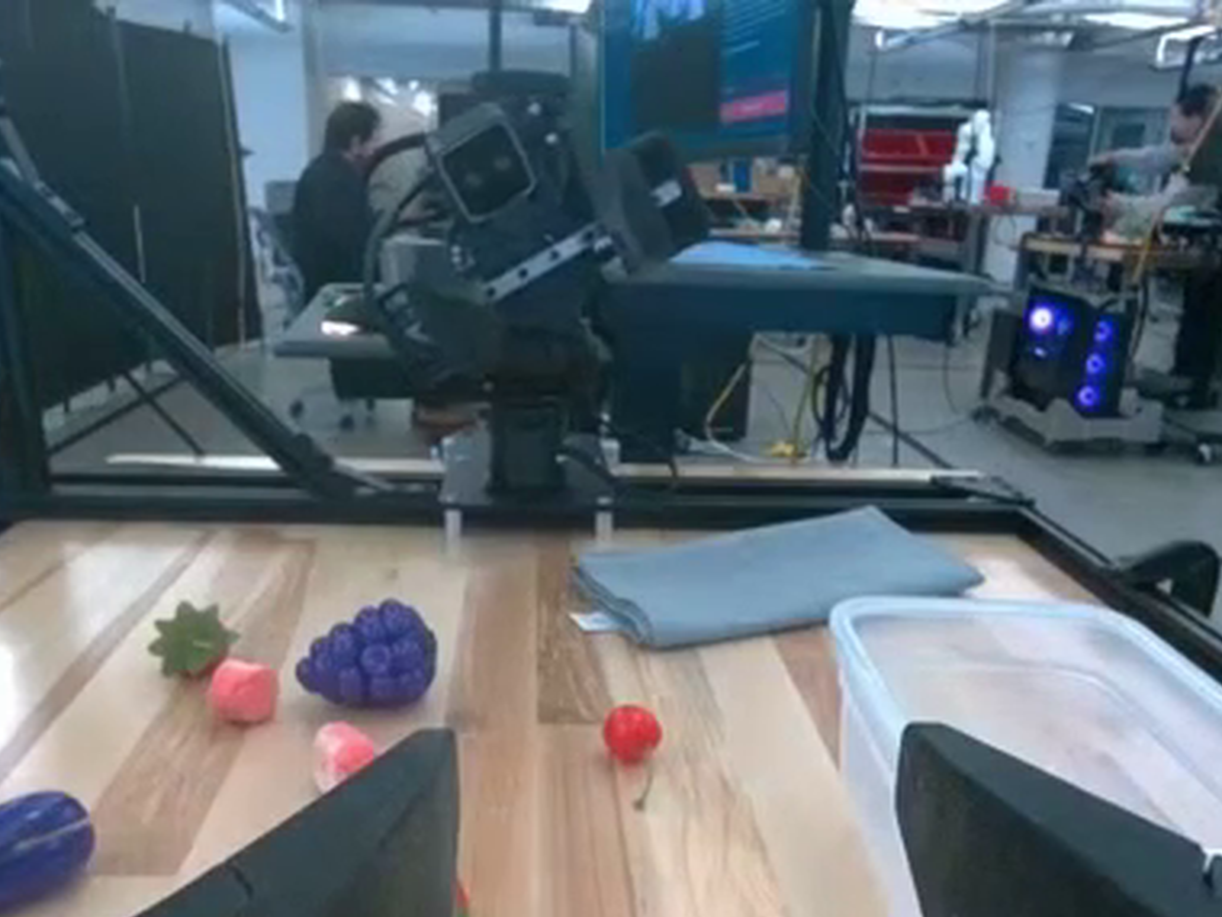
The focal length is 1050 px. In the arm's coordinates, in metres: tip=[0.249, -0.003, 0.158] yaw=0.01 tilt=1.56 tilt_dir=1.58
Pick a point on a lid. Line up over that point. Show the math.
Lid: at (1210, 757)
Spot straight below the gripper: below the image
Gap right in the image: about 0.213 m
Gap up in the image: about 0.218 m
Image right, in the arm's axes = (cos(yaw), sin(yaw)) = (cos(0.01), sin(0.01)) = (1.000, 0.010)
Image up, in the arm's axes = (-sin(yaw), cos(yaw)) = (-0.010, 1.000)
Move = gap right * image right + gap up * image up = 0.213 * (1.000, 0.010) + 0.218 * (-0.010, 1.000) = (0.211, 0.220) m
Goal = tip + move = (0.249, -0.003) + (0.211, 0.220) = (0.460, 0.217) m
Distance to move = sqrt(0.211^2 + 0.220^2) = 0.305 m
Lined up before moving (within 0.02 m)? 0.305 >= 0.02, so no
